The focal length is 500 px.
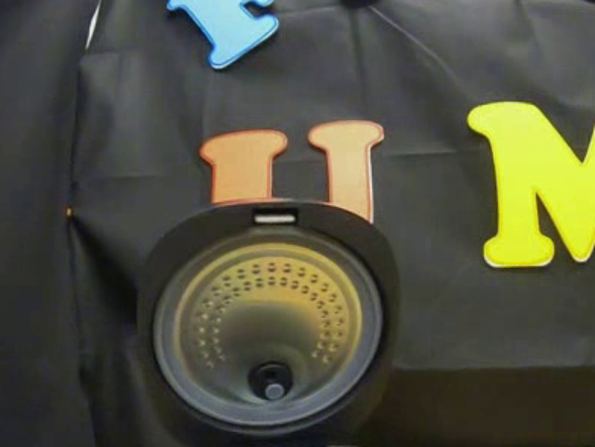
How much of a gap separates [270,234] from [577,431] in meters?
0.64

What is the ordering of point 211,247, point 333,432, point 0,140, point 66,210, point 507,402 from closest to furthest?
point 211,247, point 333,432, point 507,402, point 0,140, point 66,210

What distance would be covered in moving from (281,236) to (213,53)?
70.8cm

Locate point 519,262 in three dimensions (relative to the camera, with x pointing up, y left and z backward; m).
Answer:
(-0.051, -0.333, -0.666)

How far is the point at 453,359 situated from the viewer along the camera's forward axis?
2.162ft

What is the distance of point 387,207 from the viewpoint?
0.75m

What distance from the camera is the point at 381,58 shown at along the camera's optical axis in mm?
816

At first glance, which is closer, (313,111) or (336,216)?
(336,216)

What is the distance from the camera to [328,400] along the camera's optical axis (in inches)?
16.12

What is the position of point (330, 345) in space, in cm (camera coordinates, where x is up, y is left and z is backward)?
(-12.2, -3.0, -41.2)

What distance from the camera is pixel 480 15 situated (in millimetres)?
751

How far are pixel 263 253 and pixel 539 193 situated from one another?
500 mm

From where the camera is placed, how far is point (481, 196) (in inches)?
27.64

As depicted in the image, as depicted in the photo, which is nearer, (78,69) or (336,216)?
(336,216)

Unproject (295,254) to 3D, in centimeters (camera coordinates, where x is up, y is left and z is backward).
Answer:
(-2.8, 0.2, -38.0)

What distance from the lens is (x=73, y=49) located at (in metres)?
0.94

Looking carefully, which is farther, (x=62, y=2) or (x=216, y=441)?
(x=62, y=2)

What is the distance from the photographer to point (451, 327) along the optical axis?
671 mm

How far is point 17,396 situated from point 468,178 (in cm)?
85.1

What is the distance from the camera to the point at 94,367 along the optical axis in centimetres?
80.6

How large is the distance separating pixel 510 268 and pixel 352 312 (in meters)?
0.38

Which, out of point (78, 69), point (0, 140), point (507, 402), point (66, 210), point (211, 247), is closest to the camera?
point (211, 247)

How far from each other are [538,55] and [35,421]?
113.2cm
